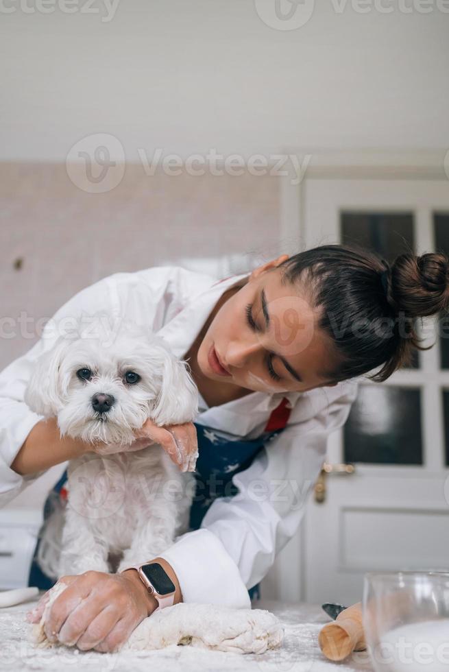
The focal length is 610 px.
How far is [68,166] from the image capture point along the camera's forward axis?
9.21 feet

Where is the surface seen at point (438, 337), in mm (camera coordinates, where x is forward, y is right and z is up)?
(2572, 900, -4)

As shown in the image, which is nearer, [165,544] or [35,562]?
[165,544]

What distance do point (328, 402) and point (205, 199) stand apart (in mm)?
1690

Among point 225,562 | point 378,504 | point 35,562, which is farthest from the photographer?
point 378,504

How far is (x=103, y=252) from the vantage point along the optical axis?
8.88 ft

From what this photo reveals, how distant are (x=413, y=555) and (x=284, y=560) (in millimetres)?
538

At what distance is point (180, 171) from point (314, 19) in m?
0.86

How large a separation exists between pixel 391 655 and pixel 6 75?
2925mm

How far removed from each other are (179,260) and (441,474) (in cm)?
145

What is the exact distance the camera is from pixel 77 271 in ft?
8.82

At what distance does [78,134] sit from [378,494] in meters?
2.08

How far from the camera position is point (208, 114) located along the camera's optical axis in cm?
278

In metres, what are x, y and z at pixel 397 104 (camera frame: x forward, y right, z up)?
(2.76, 0.78, 1.05)

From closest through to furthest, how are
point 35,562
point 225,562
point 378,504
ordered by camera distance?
point 225,562 → point 35,562 → point 378,504

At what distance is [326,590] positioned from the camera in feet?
8.23

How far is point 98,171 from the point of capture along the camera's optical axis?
281cm

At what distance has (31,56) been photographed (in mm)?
2773

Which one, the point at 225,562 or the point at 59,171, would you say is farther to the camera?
the point at 59,171

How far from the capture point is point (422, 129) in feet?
9.05

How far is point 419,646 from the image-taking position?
0.55 meters

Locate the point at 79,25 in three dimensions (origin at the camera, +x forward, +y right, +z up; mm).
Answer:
(2699, -642, 1373)

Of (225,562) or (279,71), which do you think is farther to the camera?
(279,71)
